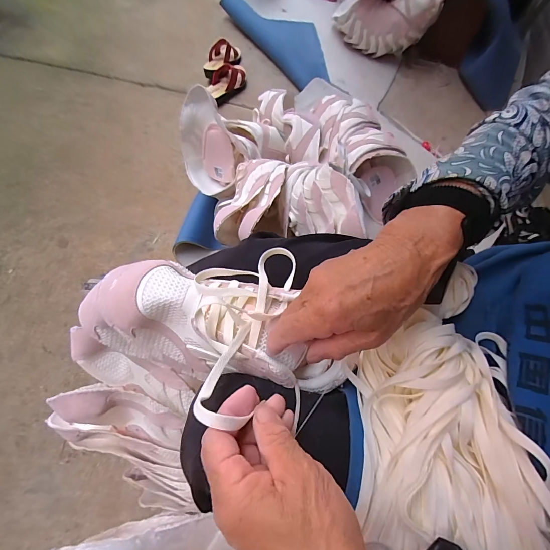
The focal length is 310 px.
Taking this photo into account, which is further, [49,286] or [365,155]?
[49,286]

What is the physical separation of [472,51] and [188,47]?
117.8 centimetres

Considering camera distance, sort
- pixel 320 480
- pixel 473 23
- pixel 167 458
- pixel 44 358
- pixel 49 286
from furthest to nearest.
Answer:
1. pixel 473 23
2. pixel 49 286
3. pixel 44 358
4. pixel 167 458
5. pixel 320 480

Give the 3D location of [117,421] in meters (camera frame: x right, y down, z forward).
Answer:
(-0.185, 0.172, 0.367)

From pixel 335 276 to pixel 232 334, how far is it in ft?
0.352

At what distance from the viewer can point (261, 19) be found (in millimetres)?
1467

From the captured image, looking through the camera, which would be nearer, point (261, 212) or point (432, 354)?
point (432, 354)

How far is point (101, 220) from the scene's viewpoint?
84.9 centimetres

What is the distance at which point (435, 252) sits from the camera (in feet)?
0.704

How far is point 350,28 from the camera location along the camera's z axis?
133.2 cm

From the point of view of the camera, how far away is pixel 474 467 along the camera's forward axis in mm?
234

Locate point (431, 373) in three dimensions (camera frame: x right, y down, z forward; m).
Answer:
(0.125, 0.078, 0.248)

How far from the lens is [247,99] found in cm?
115.3

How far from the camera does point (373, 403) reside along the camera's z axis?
270 millimetres

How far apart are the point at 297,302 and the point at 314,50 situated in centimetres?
161.3

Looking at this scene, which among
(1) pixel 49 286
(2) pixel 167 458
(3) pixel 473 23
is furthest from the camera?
(3) pixel 473 23

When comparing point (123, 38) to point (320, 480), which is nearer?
point (320, 480)

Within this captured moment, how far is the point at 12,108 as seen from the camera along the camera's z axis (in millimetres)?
1071

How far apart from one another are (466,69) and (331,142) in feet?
3.815

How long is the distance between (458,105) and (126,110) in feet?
4.174

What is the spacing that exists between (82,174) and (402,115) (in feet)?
3.669

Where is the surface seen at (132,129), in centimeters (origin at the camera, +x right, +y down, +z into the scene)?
(-47.6, -48.6, 104.0)

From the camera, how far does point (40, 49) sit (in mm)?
1291
